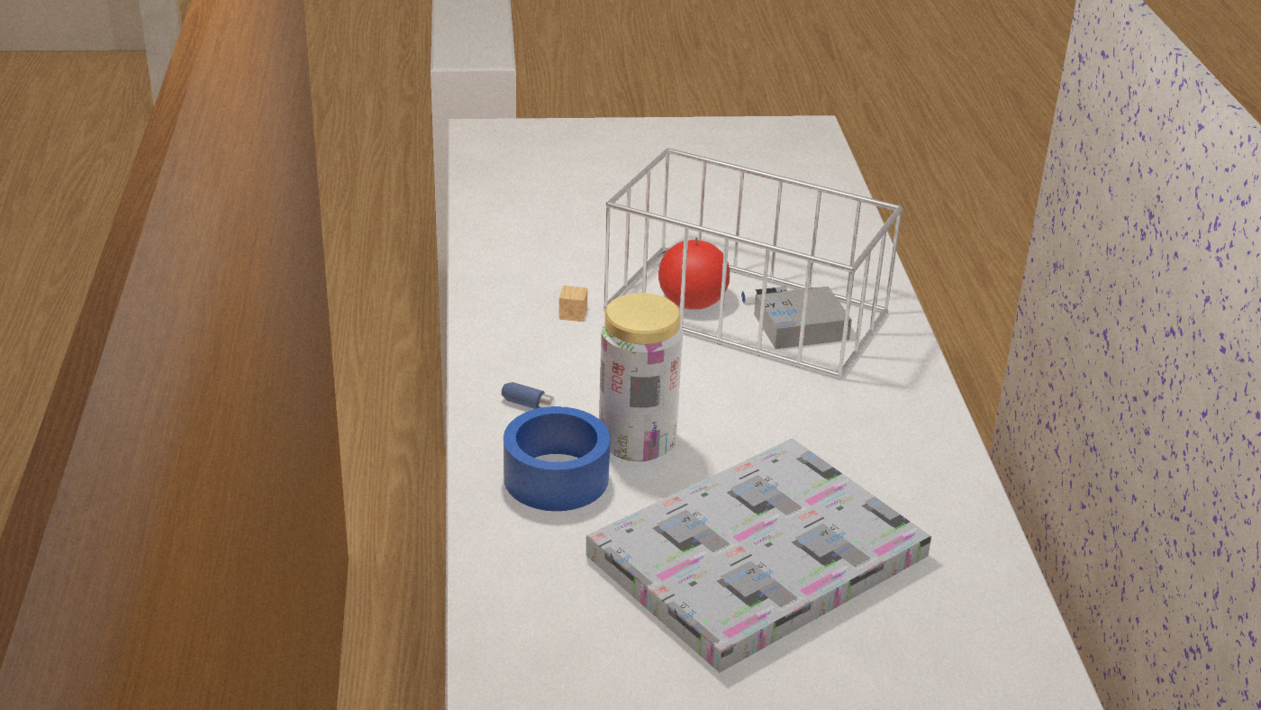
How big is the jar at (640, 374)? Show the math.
True size: about 16.1 cm
Edges: (638, 461), (642, 293)
Size in the image = sqrt((642 - 638)^2 + (461 - 293)^2) = 168 px
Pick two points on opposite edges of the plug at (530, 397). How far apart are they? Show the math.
True size: about 5.6 cm
Edges: (501, 389), (554, 404)
Size in the image = sqrt((554 - 501)^2 + (404 - 389)^2) = 55 px
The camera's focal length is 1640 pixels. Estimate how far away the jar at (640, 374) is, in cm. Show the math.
Distance = focal length * true size / size in the image = 1640 * 16.1 / 168 = 157.2 cm
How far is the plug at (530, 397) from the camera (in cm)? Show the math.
Distance = focal length * true size / size in the image = 1640 * 5.6 / 55 = 167.0 cm
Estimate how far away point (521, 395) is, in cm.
163.2
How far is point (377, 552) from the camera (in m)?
2.625
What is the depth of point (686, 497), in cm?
148.9
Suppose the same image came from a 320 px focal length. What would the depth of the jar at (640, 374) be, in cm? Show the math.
Distance = focal length * true size / size in the image = 320 * 16.1 / 168 = 30.7 cm
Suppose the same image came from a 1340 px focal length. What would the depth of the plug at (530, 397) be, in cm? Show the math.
Distance = focal length * true size / size in the image = 1340 * 5.6 / 55 = 136.4 cm
